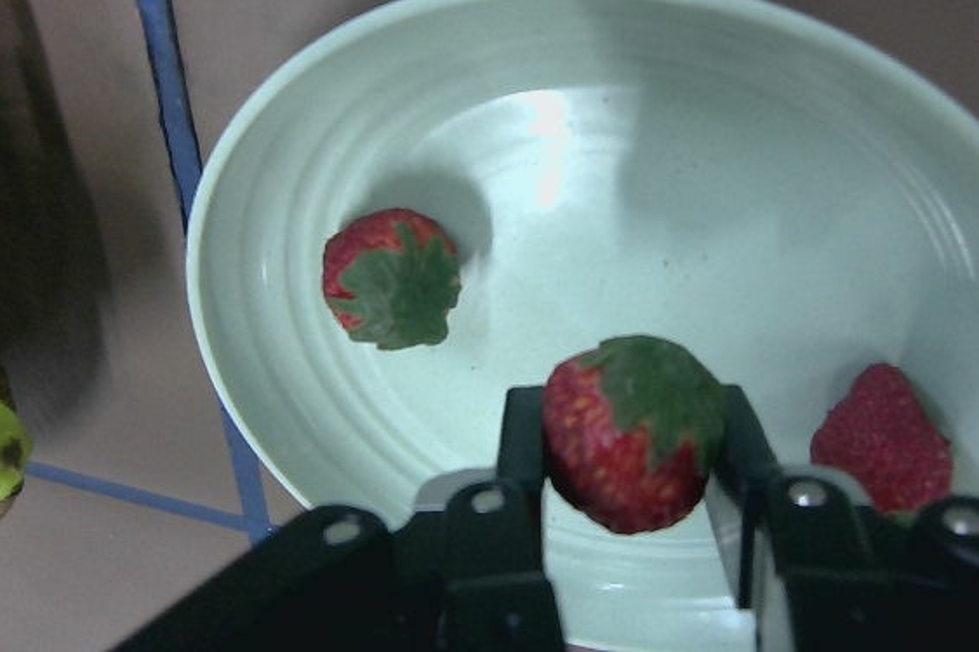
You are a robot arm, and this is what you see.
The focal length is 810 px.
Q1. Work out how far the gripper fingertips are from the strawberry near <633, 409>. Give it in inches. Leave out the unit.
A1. 1.3

